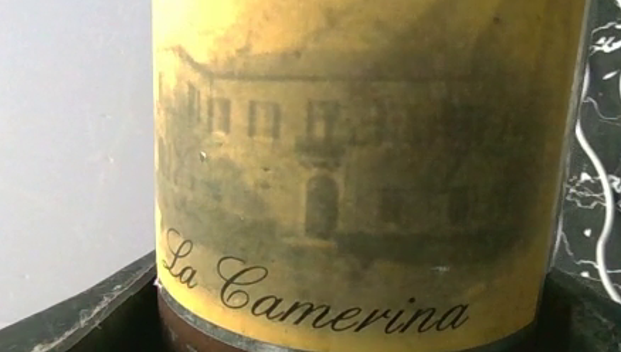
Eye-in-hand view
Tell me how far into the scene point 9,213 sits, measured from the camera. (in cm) about 57.4 cm
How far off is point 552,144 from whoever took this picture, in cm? about 8.5 cm
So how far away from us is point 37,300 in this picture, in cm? about 58.3 cm
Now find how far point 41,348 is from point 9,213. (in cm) about 54.0 cm
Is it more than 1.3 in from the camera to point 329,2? yes
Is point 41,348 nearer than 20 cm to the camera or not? yes
